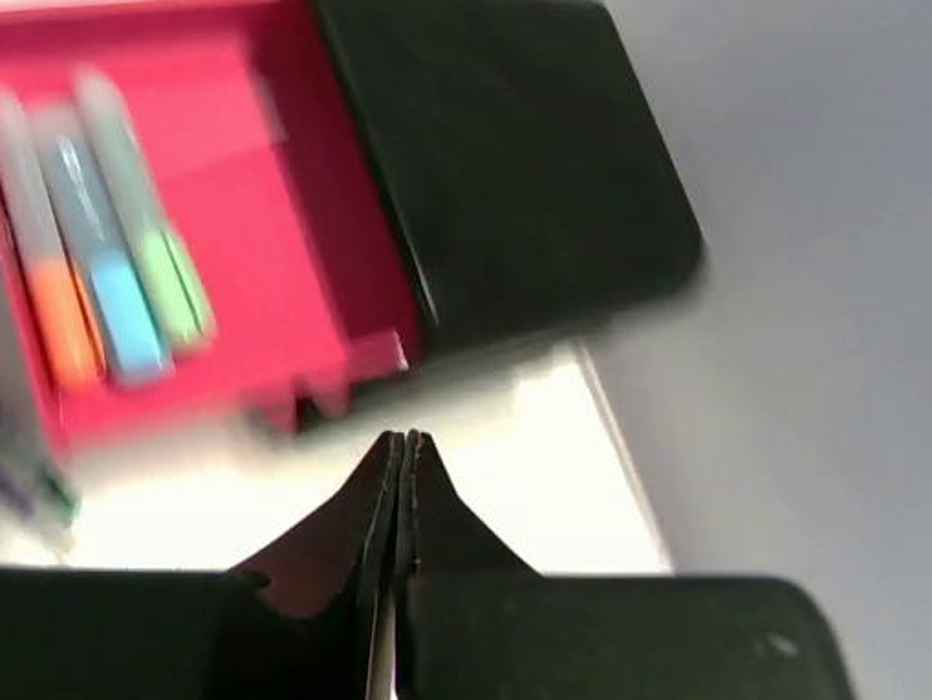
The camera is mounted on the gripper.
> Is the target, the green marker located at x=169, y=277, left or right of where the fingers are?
left
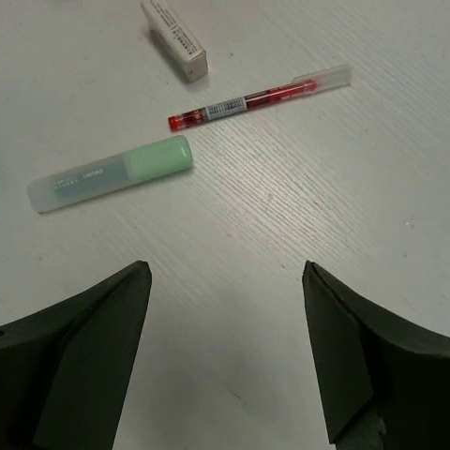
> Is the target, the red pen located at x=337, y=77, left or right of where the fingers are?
right
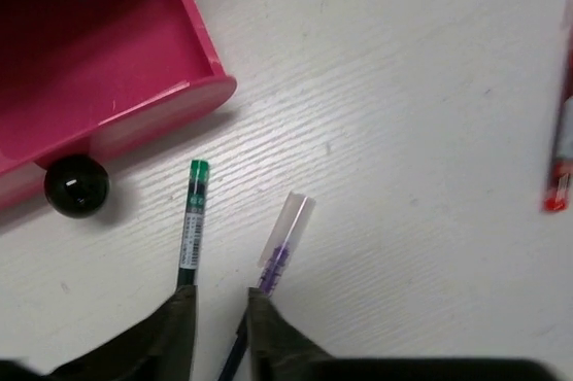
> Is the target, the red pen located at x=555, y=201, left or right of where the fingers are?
right
